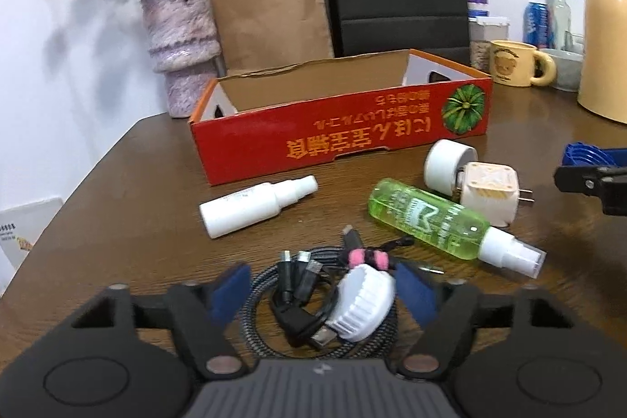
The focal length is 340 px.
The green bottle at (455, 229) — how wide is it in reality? Approximately 1.2 inches.
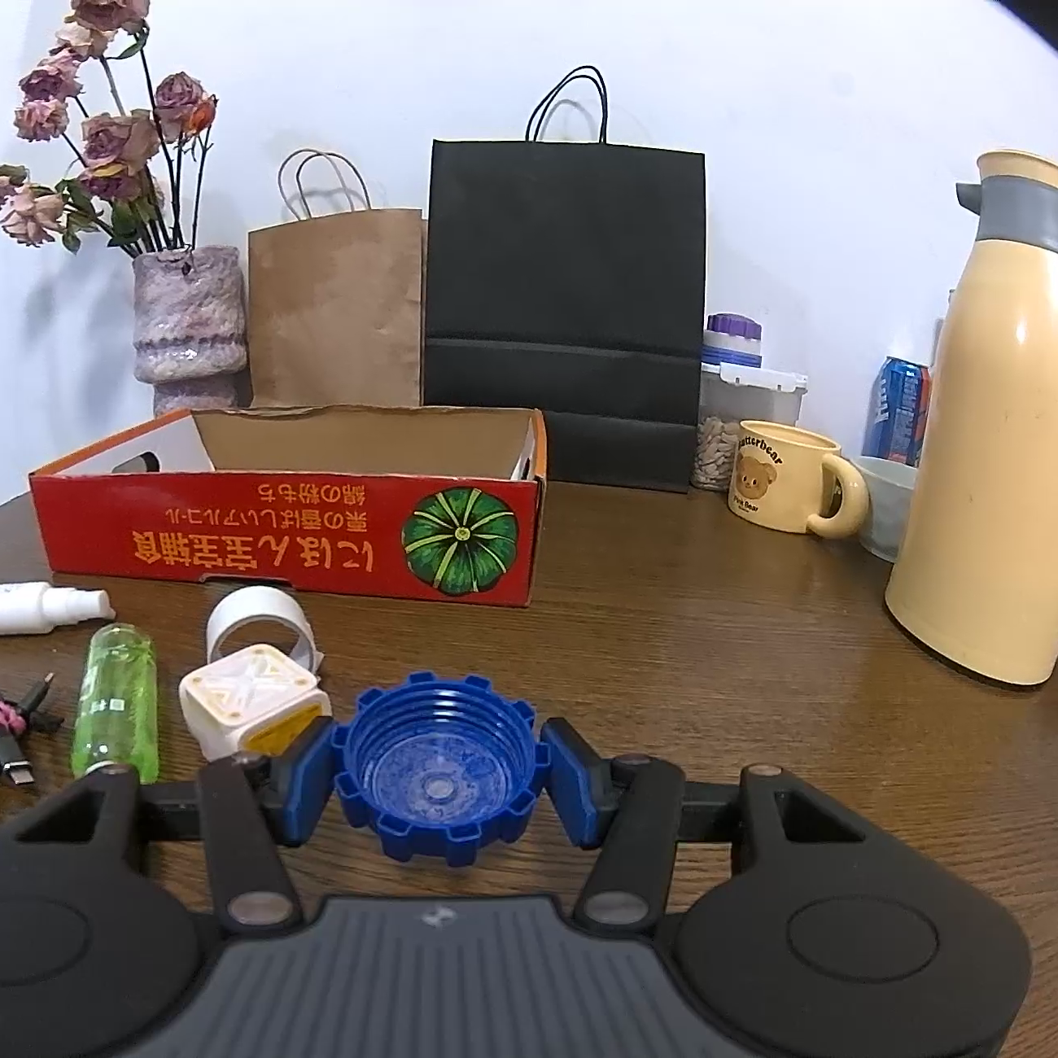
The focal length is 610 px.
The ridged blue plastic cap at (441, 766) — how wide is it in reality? Approximately 1.7 inches.
